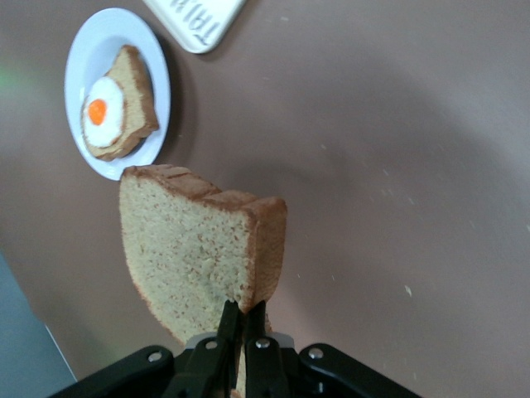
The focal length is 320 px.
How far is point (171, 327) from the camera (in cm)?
20.1
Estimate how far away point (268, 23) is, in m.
0.332
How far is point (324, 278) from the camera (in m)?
0.344
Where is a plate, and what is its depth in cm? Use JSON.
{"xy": [113, 28], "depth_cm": 41.4}
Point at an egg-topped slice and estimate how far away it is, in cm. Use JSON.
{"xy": [103, 103], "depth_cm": 41.7}
